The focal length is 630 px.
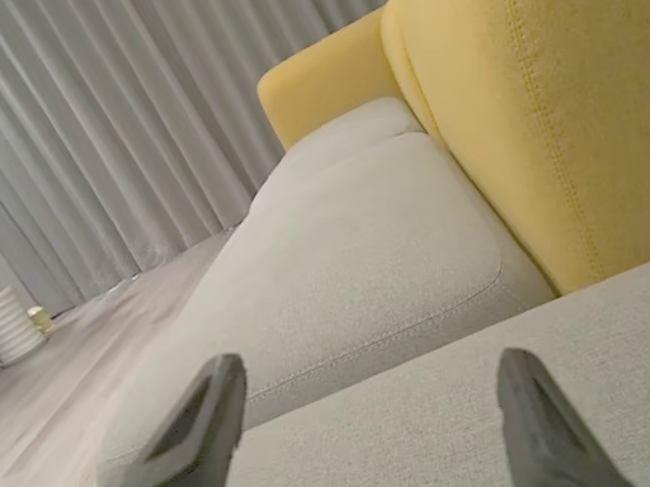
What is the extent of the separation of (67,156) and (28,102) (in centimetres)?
36.2

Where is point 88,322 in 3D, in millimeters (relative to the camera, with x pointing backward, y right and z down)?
(-3407, -1267, 432)

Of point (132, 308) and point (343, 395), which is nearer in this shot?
point (343, 395)

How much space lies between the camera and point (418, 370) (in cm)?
44.6

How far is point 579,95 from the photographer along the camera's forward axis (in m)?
0.499

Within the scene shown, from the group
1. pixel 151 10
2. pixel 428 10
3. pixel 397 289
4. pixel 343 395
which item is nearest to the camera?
pixel 343 395

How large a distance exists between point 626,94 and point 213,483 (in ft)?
1.636

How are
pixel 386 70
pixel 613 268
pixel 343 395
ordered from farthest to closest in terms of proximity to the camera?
pixel 386 70, pixel 613 268, pixel 343 395

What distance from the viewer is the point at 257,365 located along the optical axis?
0.677m

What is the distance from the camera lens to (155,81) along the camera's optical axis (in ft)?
12.441

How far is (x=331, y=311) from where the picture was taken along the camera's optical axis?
691mm

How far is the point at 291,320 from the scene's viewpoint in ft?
2.352

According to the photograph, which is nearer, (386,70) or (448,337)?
(448,337)

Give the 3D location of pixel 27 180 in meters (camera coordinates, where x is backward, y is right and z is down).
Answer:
(-3.990, -1.809, -0.370)

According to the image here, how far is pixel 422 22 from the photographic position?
0.963 m

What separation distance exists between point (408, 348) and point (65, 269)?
12.855 ft

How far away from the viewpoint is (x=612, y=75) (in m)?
0.488

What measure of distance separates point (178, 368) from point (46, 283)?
12.366 ft

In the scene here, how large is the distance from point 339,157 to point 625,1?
1.234 meters

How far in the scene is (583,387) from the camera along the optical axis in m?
0.322

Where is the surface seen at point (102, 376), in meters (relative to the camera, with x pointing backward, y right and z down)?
(-2.335, -0.828, 0.497)

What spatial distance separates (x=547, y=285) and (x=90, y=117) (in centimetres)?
366.9

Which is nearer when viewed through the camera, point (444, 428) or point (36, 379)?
point (444, 428)
